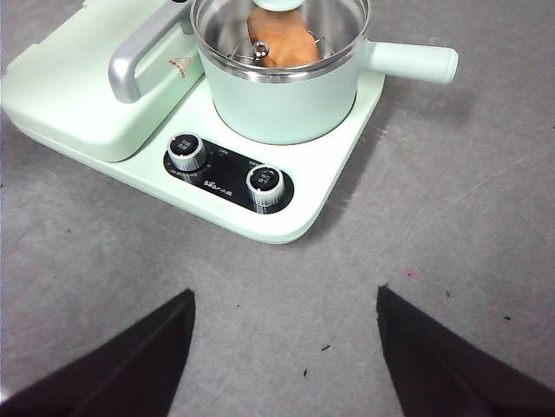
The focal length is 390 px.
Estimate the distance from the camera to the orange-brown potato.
Approx. 13.7 inches.

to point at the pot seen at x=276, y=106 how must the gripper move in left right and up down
0.3 inches to the left, 1.2 inches up.

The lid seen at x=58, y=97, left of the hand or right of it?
Left.

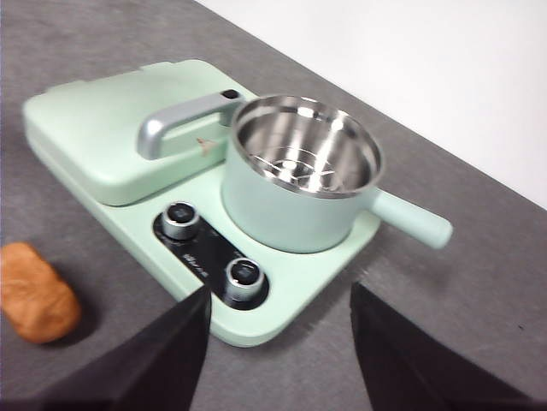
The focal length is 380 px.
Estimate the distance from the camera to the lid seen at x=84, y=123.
Approx. 15.7 inches.

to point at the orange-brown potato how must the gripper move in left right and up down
7.5 inches to the left, 4.5 inches down.

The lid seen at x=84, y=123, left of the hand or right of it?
Left.

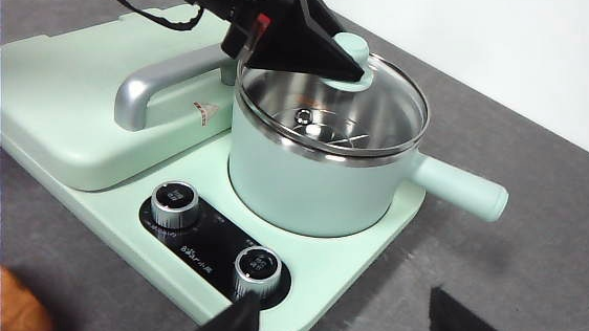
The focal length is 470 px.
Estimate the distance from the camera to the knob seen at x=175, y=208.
Approx. 13.6 inches.

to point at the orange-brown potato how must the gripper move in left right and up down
8.0 inches to the left, 4.7 inches down.

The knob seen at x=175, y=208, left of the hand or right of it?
Left.

